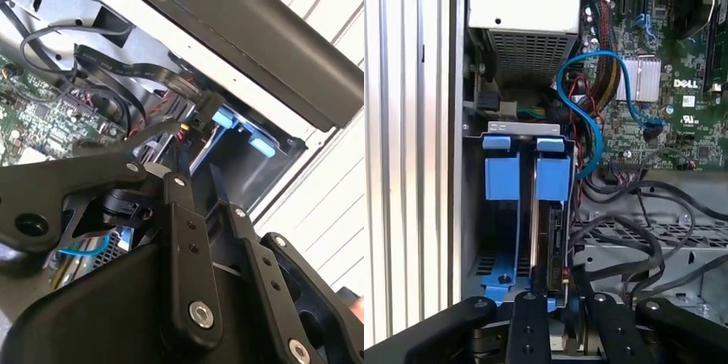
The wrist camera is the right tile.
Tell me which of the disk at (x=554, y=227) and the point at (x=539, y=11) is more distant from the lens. the disk at (x=554, y=227)
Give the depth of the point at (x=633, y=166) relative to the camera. Its depth is about 0.326 meters.
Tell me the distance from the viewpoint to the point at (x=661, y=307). The depth is 0.106 meters.
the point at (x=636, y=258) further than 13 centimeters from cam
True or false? True.
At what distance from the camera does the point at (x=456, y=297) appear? Around 0.180 meters.
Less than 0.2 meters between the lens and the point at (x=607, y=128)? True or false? False.
